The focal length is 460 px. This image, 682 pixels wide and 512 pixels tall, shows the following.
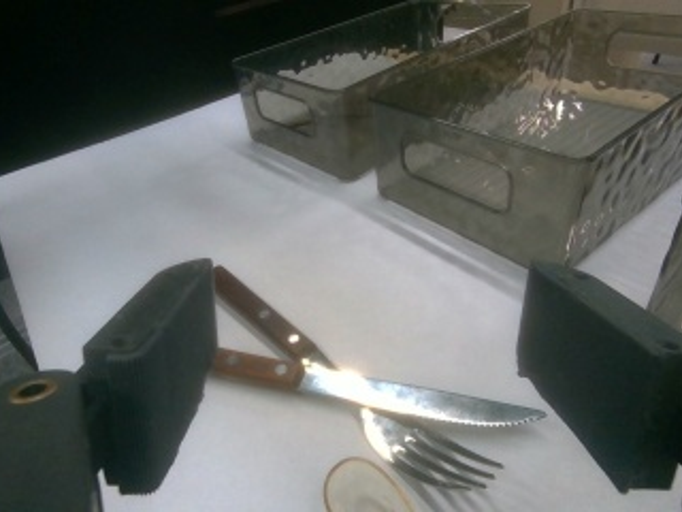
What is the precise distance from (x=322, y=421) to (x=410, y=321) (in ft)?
0.24

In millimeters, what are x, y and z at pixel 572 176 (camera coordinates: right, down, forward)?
(110, -38, 224)

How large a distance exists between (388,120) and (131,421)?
0.27 metres

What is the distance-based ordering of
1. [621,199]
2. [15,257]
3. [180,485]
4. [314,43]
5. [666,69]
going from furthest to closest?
[314,43], [666,69], [15,257], [621,199], [180,485]

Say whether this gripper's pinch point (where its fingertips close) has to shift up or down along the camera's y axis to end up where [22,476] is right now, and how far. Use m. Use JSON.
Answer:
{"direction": "down", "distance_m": 0.017}

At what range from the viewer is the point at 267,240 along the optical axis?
13.07 inches

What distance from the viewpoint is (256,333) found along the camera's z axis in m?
0.26

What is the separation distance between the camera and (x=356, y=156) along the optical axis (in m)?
0.37

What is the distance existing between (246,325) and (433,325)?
0.11 m

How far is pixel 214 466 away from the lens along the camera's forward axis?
201mm

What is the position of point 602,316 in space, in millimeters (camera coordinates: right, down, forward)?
(43, 10, 78)

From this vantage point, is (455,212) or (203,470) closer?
(203,470)

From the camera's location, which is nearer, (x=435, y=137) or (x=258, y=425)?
(x=258, y=425)

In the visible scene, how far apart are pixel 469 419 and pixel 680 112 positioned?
0.21 meters

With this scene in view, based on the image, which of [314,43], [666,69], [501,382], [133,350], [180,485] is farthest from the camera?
[314,43]

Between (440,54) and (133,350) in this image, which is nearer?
(133,350)

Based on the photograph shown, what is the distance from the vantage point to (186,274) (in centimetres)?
8.9

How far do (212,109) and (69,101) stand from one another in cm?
72.6

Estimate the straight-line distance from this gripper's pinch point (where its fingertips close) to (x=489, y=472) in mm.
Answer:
123

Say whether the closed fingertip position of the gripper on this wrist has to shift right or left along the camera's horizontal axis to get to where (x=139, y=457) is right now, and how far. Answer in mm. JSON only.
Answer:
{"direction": "left", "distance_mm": 35}

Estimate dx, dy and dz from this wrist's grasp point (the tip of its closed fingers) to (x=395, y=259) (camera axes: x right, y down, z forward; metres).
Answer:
(0.030, -0.005, 0.186)

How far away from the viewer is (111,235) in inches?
14.16

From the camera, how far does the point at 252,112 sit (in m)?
0.44

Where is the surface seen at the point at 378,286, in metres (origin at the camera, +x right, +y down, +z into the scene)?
(0.022, 0.019, 0.280)

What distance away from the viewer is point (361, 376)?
22.5 centimetres

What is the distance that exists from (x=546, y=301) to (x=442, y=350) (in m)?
0.15

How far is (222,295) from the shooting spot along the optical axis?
28.0 cm
